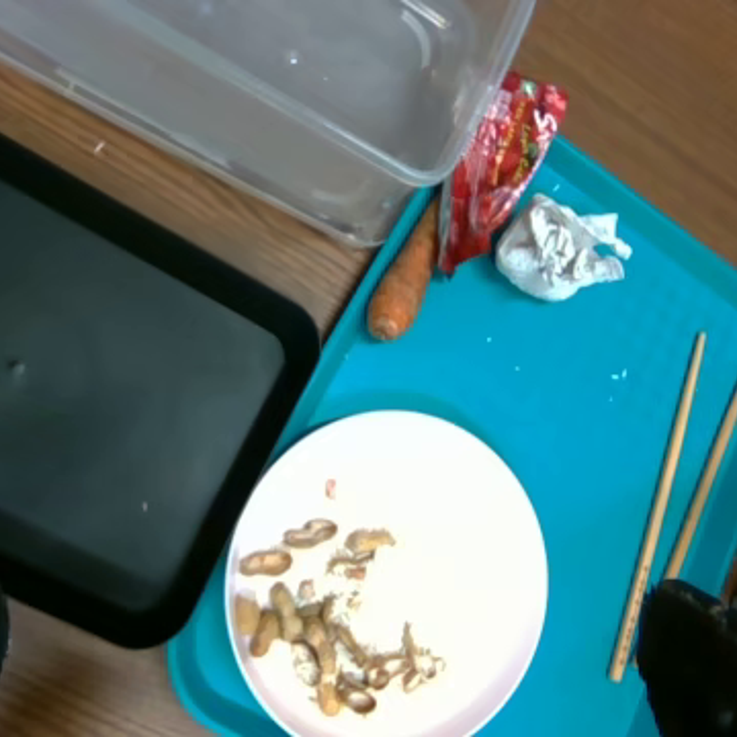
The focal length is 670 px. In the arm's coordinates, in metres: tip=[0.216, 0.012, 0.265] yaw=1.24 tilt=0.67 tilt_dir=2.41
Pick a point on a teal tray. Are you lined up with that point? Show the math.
Teal tray: pixel (553, 377)
Where the gripper would land if lowered vertically: (169, 507)
Error right in the picture ~ 0.238 m
Error up in the picture ~ 0.081 m
Picture right, in the arm's axes = (cos(yaw), sin(yaw)) = (cos(1.24), sin(1.24)) = (0.325, 0.946)
Picture up, in the arm's axes = (-sin(yaw), cos(yaw)) = (-0.946, 0.325)
Move = error right * picture right + error up * picture up = 0.238 * (0.325, 0.946) + 0.081 * (-0.946, 0.325) = (0.001, 0.251) m
Goal = tip + move = (0.216, 0.012) + (0.001, 0.251) = (0.217, 0.263) m
Distance to move = sqrt(0.001**2 + 0.251**2) = 0.251 m
Lined up (within 0.02 m)? 0.251 >= 0.02, so no
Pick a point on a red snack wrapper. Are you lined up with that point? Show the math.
Red snack wrapper: pixel (484, 187)
Where the gripper would land if lowered vertically: (169, 507)
Error right in the picture ~ 0.176 m
Error up in the picture ~ 0.190 m
Picture right, in the arm's axes = (cos(yaw), sin(yaw)) = (cos(1.24), sin(1.24)) = (0.325, 0.946)
Picture up, in the arm's axes = (-sin(yaw), cos(yaw)) = (-0.946, 0.325)
Move = error right * picture right + error up * picture up = 0.176 * (0.325, 0.946) + 0.190 * (-0.946, 0.325) = (-0.123, 0.228) m
Goal = tip + move = (0.216, 0.012) + (-0.123, 0.228) = (0.093, 0.240) m
Distance to move = sqrt((-0.123)**2 + 0.228**2) = 0.259 m
Lined up (within 0.02 m)? 0.259 >= 0.02, so no
